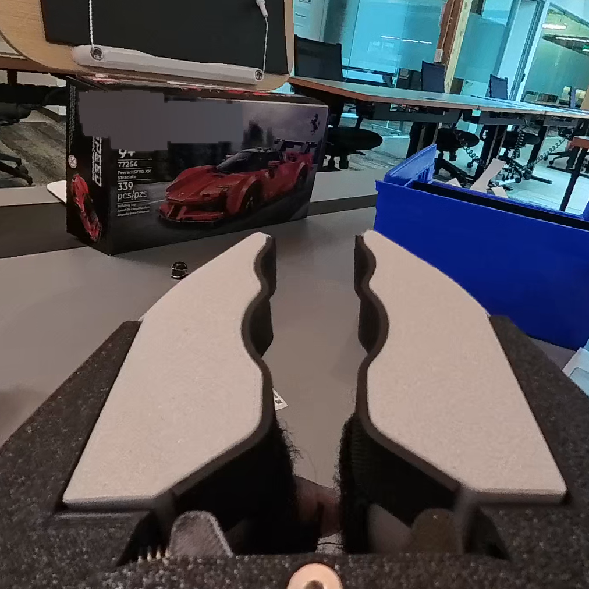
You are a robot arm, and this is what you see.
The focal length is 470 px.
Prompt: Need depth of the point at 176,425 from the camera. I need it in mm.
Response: around 76 millimetres

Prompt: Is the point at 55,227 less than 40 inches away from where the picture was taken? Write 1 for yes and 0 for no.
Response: 1

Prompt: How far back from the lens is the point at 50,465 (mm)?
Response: around 71 millimetres

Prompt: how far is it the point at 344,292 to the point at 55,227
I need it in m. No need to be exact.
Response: around 0.29 metres

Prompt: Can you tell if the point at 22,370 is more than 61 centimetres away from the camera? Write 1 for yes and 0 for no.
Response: 0

